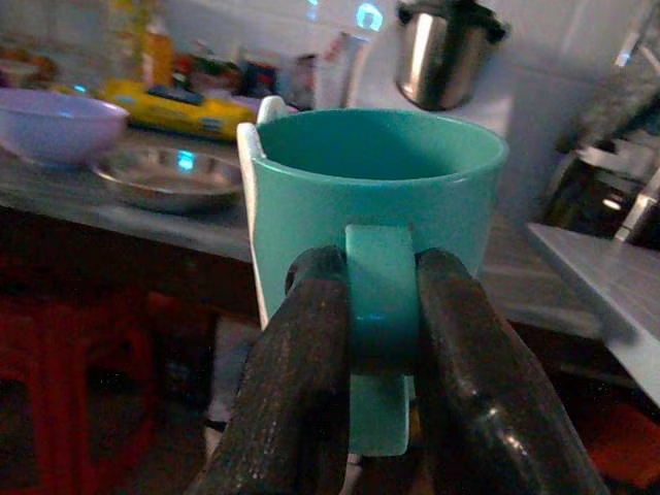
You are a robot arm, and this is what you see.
teal mug (x, y): (371, 207)
